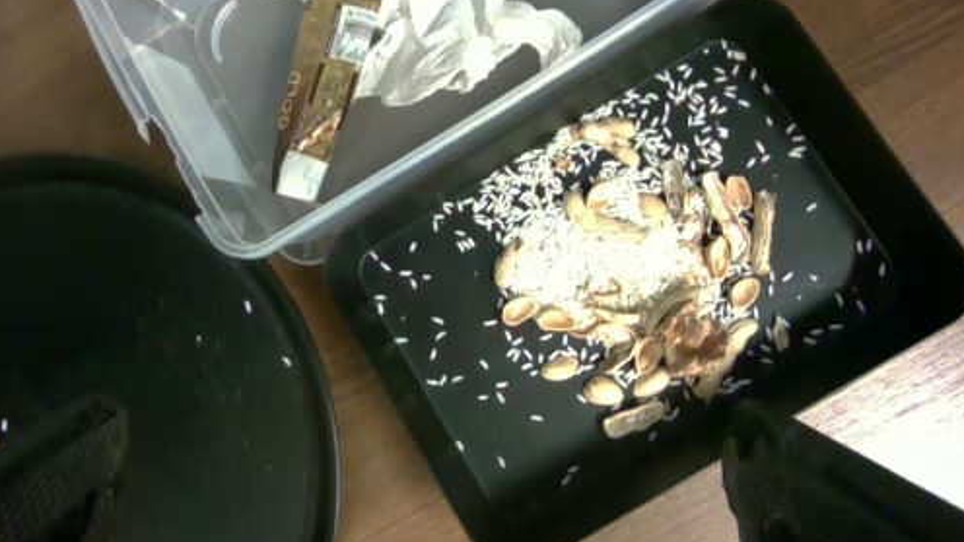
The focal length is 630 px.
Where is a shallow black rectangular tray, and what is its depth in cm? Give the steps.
Position in the image: (541, 480)
Edges: (402, 413), (877, 135)
Size in pixels = sqrt((877 - 402)**2 + (413 - 135)**2) = 550 px
Actual size ~ 27.4 cm
Distance from the camera = focal length * actual size / size in pixels = 630 * 27.4 / 550 = 31.4 cm
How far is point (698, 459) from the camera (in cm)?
31.1
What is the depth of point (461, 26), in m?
0.341
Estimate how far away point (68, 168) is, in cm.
37.2
